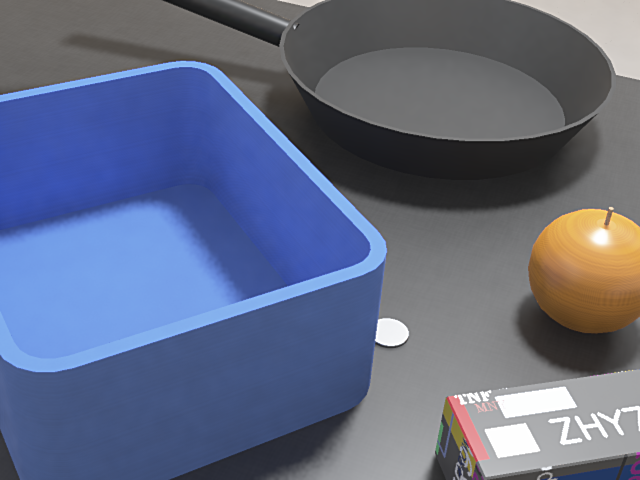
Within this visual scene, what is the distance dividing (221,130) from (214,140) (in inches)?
0.64

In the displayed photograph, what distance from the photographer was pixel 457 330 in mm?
526

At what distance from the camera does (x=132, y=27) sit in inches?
31.50

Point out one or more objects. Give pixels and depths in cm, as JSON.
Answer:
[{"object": "pan", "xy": [435, 79], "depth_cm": 74.9}]

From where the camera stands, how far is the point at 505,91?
74.0cm

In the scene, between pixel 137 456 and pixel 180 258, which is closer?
pixel 137 456

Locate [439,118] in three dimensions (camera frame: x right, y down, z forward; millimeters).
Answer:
(87, -88, 701)

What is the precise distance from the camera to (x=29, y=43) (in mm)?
767

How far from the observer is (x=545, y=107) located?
72.3 centimetres

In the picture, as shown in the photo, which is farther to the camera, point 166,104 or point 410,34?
point 410,34

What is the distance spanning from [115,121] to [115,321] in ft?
0.412

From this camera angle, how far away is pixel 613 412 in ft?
1.410

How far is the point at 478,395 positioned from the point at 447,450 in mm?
29

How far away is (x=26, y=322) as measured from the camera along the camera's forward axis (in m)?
0.507

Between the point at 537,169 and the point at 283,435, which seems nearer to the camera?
the point at 283,435

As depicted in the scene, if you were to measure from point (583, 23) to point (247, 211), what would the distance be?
2.740 meters

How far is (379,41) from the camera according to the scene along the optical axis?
2.568ft

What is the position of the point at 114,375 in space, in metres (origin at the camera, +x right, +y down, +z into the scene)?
(-0.081, 0.053, 0.381)
